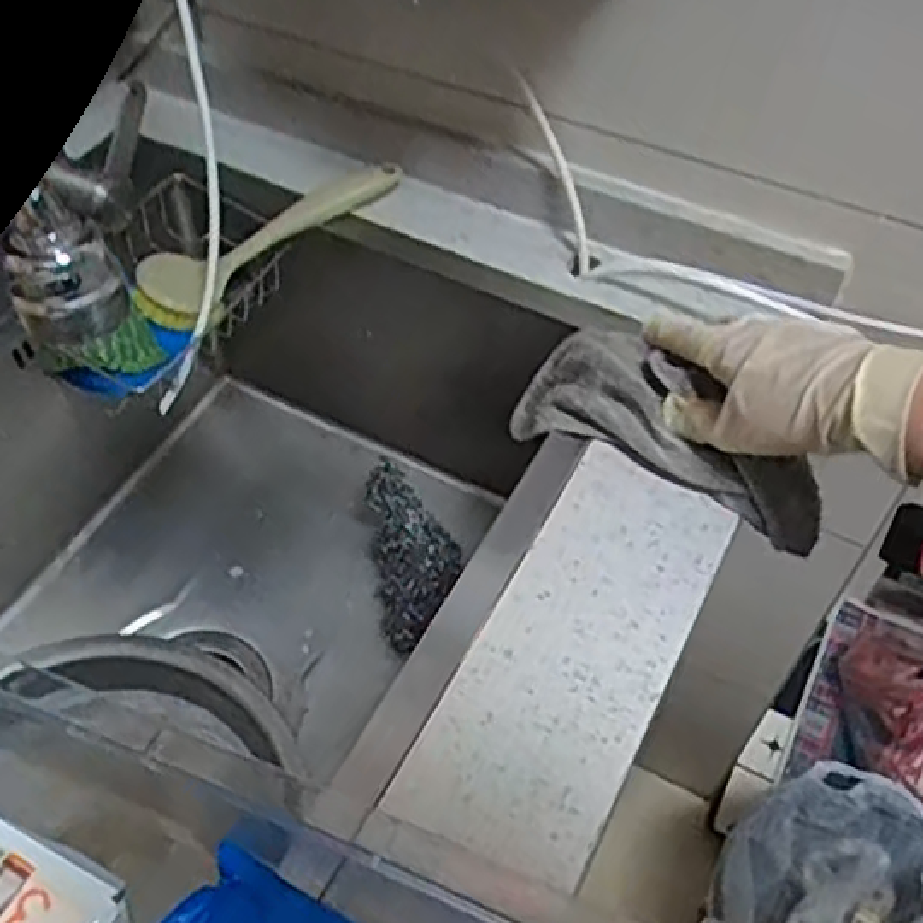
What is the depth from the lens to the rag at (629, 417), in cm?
60.1
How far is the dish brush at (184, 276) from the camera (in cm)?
71.4
